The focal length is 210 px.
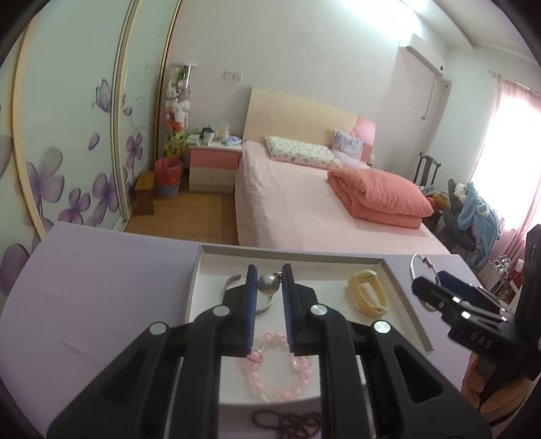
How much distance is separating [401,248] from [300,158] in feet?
3.529

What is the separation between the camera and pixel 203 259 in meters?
0.285

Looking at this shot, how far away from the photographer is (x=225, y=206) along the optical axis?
177.1 cm

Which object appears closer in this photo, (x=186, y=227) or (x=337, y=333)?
(x=337, y=333)

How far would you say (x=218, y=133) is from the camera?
5.848 ft

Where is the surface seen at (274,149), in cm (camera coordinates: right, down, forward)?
(4.0, -59.9, 166.6)

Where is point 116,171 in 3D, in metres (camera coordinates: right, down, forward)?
(-1.026, -0.327, 1.078)

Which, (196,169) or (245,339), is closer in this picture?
(245,339)

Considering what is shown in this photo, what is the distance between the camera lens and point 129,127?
1114 mm

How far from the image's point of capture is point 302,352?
6.3cm

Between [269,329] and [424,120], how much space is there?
329.8 centimetres

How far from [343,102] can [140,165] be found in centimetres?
211.8

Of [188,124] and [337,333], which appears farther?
[188,124]

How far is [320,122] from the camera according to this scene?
6.399 feet

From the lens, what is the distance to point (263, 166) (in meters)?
1.503

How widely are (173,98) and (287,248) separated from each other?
159.7 cm

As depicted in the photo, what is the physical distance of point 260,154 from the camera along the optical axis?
1717 millimetres

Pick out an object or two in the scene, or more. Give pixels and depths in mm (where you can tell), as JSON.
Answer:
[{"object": "yellow bracelet", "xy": [367, 297]}, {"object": "white jewelry tray", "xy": [399, 292], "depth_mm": 290}, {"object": "dark red bead necklace", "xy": [287, 422]}, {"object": "pink bead bracelet", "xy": [281, 378]}, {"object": "silver cuff", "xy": [232, 282]}, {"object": "purple tablecloth", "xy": [95, 290]}]
